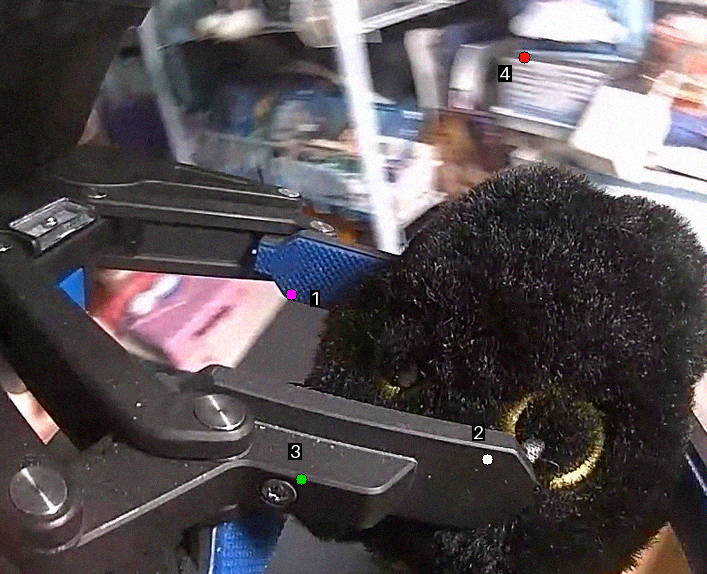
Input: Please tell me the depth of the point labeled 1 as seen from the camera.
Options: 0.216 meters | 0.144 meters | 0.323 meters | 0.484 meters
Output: 0.144 meters
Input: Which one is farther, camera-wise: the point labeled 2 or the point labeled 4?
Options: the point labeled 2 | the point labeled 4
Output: the point labeled 4
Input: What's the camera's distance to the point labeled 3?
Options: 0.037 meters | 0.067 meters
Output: 0.067 meters
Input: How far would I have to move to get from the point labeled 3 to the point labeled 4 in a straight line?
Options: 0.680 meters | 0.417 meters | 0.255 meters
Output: 0.417 meters
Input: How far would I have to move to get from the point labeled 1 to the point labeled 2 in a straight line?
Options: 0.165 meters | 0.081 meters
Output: 0.081 meters
